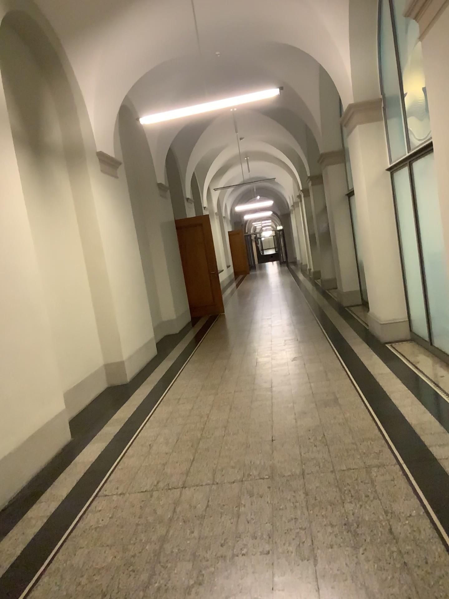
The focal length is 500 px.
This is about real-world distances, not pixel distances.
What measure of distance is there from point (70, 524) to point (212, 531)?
0.95 metres

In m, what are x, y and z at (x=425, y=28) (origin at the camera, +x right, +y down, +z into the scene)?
(1.39, -1.87, 3.46)

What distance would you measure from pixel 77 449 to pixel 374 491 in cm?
253

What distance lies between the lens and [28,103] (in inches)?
185

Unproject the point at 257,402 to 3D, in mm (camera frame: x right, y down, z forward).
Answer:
(303, 996, 4738)

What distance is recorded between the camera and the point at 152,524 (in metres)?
2.90

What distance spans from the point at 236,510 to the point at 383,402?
6.26ft

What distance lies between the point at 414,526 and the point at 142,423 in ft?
8.96

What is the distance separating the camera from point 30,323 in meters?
4.19

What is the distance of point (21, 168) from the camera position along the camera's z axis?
4.34 m

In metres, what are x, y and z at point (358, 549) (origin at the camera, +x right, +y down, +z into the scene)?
(0.64, 1.21, 2.39)

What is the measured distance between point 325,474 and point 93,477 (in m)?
1.70

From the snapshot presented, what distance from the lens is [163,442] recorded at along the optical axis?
412cm

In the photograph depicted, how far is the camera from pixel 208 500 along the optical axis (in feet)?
10.0

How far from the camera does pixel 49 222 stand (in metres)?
4.87

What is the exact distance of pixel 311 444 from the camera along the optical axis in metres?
3.66

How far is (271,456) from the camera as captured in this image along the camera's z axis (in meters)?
3.56
